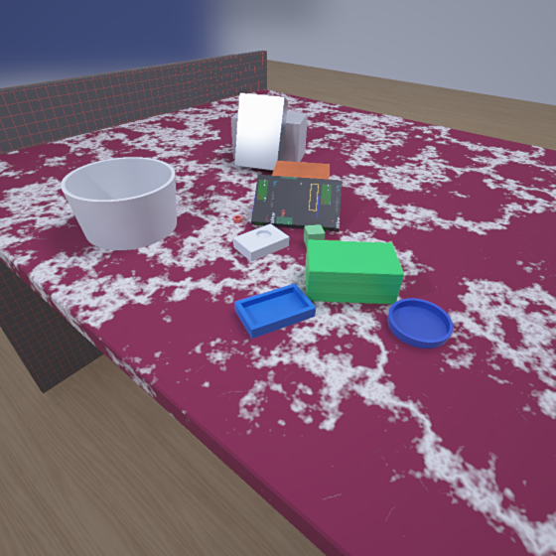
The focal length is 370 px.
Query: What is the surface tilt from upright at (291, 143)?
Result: 0 degrees.
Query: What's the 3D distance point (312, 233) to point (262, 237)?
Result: 6.6 centimetres.
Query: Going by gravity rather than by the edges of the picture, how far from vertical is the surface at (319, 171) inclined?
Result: 90 degrees.
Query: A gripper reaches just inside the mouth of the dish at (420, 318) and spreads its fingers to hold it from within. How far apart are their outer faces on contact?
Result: 5.6 centimetres.
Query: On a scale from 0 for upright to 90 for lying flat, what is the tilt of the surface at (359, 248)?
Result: 90 degrees.
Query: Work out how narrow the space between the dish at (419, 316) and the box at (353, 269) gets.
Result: 0.4 centimetres.
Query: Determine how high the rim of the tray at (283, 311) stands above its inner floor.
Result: 0.8 centimetres.
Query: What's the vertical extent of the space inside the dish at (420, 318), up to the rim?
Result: 0.8 centimetres.
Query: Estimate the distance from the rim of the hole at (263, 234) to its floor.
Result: 0.5 centimetres.
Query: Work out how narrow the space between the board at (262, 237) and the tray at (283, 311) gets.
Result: 7.4 centimetres.
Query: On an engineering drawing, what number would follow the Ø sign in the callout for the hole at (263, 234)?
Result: 2.0 centimetres.
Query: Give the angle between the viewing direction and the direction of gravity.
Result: 52 degrees.
